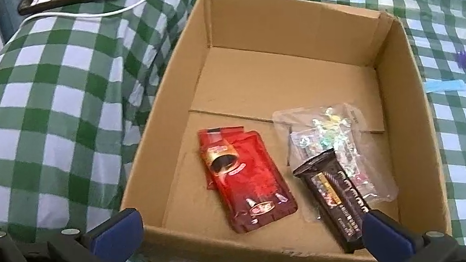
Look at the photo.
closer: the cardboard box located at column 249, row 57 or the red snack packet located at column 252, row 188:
red snack packet
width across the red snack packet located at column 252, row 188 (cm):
7
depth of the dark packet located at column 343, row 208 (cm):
35
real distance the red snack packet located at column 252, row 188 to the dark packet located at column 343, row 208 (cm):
10
